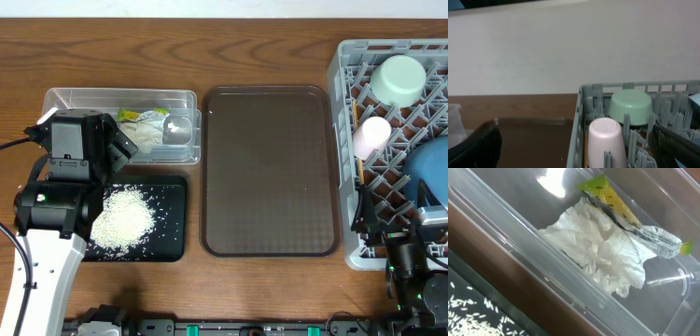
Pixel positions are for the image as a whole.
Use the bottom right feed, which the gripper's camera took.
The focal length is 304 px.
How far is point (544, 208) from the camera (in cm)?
33.1
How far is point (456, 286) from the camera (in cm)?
29.0
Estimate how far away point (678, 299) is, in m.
0.35
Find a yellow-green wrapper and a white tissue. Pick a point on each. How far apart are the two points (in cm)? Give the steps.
Yellow-green wrapper: at (619, 206), depth ≈ 31.8 cm
White tissue: at (600, 248), depth ≈ 29.7 cm
Difference across the image ≈ 4.9 cm
Depth difference = 31.8 - 29.7 = 2.1 cm
Distance = √(difference across the image² + depth difference²) = √(4.9² + 2.1²) = 5.3 cm
